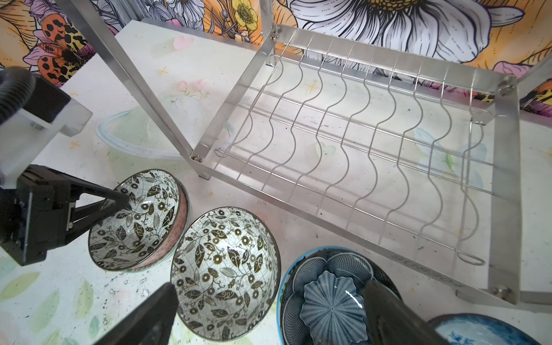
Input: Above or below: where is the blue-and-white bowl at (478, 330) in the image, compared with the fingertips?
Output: Below
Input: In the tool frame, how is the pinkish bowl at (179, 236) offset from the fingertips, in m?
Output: Left: 0.108 meters / down: 0.071 meters / forward: 0.120 meters
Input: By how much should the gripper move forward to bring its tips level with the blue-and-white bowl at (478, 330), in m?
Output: 0.035 meters
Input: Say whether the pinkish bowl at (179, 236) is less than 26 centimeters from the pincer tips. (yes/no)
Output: Yes
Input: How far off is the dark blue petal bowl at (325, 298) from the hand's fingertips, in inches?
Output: 6.3 inches
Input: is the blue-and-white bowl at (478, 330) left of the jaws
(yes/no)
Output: No
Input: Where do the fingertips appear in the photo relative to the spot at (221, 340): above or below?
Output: Above
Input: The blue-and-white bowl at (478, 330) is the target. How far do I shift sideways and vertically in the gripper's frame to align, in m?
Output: Right: 0.187 meters / down: 0.099 meters
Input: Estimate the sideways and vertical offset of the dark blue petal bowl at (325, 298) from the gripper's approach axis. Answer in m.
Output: Right: 0.065 meters / down: 0.123 meters
